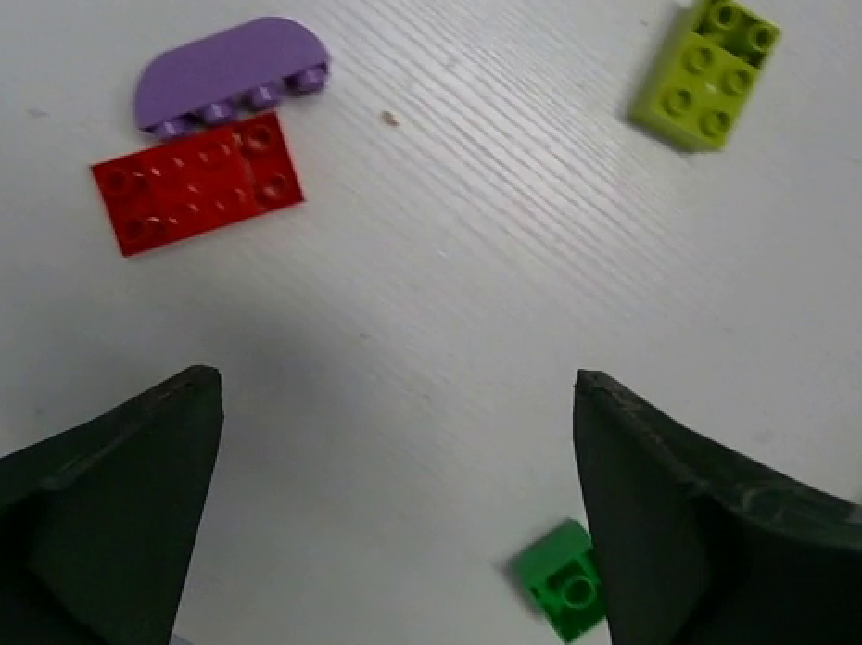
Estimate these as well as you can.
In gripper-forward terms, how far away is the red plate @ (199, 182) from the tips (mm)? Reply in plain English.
I'd say 100 mm.
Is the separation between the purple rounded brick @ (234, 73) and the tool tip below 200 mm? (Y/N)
Y
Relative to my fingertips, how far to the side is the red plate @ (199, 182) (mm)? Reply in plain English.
68 mm to the left.
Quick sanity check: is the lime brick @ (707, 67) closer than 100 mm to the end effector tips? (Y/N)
N
